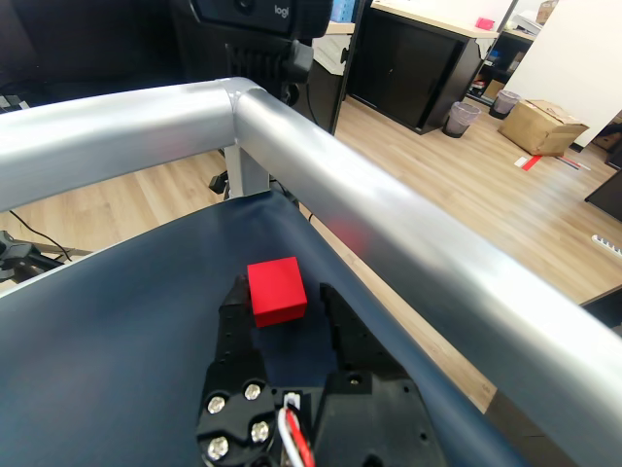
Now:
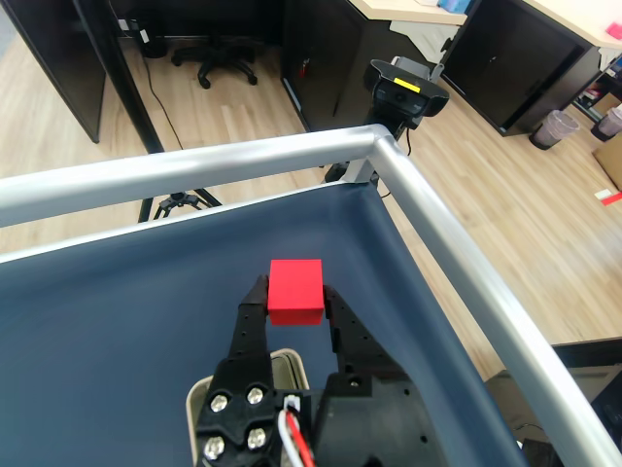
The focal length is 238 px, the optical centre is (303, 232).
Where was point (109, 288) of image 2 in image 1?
out of view
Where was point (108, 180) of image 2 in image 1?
out of view
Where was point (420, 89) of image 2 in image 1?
out of view
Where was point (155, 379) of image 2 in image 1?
out of view
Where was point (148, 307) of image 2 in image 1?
out of view
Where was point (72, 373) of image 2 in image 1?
out of view
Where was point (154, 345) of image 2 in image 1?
out of view
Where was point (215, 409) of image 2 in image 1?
on the gripper
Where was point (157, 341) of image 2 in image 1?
out of view
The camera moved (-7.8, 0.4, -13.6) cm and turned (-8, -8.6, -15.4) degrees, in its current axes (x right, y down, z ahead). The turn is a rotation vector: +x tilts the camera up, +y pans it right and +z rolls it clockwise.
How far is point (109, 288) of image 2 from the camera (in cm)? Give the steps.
Match in image 1: out of view, so can't triangulate
Estimated depth ≈ 22.6 cm
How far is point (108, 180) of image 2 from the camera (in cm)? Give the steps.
Match in image 1: out of view, so can't triangulate
Estimated depth ≈ 19.0 cm
